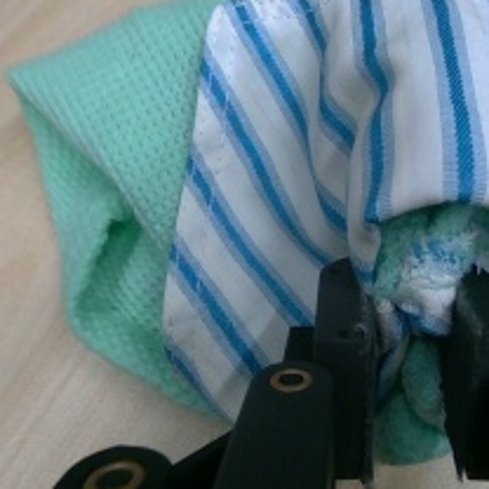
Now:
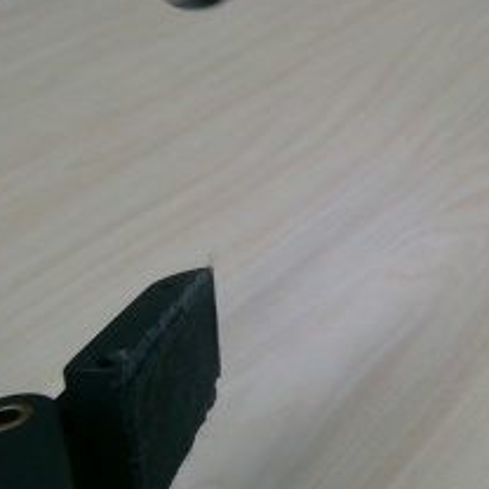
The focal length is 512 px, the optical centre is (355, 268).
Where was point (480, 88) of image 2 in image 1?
out of view
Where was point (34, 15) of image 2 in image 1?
out of view
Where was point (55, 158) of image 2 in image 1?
out of view
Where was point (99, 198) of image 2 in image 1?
out of view
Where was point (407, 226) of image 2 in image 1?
out of view
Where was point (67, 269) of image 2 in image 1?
out of view
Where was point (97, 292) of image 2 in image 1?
out of view
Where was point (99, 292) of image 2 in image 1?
out of view
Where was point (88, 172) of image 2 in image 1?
out of view
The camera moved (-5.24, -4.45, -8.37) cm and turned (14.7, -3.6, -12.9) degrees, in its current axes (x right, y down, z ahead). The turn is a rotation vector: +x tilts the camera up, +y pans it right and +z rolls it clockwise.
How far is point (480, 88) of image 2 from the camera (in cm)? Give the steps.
Match in image 1: out of view, so can't triangulate
Depth by eye ≈ 34.5 cm
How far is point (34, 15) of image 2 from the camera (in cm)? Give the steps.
Match in image 1: out of view, so can't triangulate
Depth by eye ≈ 34.3 cm
